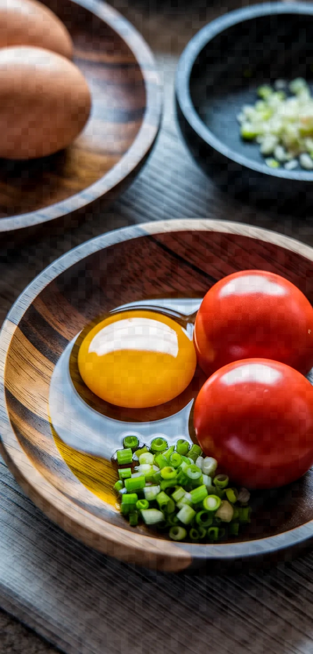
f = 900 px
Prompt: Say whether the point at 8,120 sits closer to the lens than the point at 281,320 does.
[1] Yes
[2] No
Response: [2] No

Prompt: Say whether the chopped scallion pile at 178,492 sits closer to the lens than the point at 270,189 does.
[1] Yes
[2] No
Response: [1] Yes

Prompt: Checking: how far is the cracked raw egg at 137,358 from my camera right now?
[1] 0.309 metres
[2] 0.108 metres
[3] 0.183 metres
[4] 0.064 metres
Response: [1] 0.309 metres

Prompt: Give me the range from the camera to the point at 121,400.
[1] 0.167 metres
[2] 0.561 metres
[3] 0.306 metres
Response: [3] 0.306 metres

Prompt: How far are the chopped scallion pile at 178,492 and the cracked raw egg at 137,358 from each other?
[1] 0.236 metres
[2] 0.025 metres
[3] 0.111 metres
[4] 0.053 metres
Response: [4] 0.053 metres

